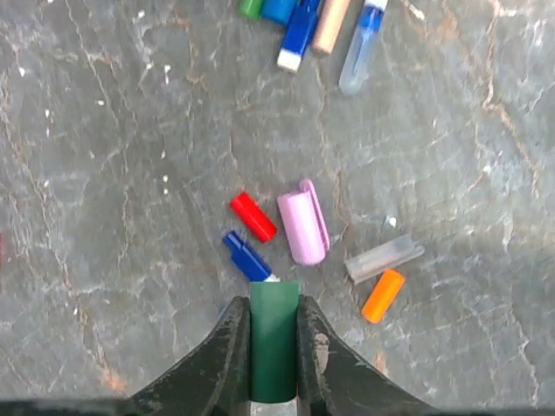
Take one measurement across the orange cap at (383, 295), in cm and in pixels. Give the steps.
True size ≈ 3.1 cm
Opposite edges: (369, 321), (396, 273)
Apparent size = √((396 − 369)² + (321 − 273)²) = 55 px
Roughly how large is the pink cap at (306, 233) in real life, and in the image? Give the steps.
True size ≈ 4.0 cm
Opposite edges: (295, 191), (315, 263)
Apparent size = √((315 − 295)² + (263 − 191)²) = 75 px
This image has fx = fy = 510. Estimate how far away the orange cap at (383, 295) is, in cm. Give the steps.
Depth = focal length × true size / apparent size = 510 × 3.1 / 55 = 28.7 cm
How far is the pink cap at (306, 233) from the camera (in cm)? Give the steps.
Depth = focal length × true size / apparent size = 510 × 4.0 / 75 = 27.2 cm
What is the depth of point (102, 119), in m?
0.287
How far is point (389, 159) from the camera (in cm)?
28.0
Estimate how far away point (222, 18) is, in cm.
27.1
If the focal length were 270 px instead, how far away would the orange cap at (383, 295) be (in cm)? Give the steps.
Depth = focal length × true size / apparent size = 270 × 3.1 / 55 = 15.2 cm
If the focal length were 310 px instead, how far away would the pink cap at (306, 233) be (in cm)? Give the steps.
Depth = focal length × true size / apparent size = 310 × 4.0 / 75 = 16.5 cm
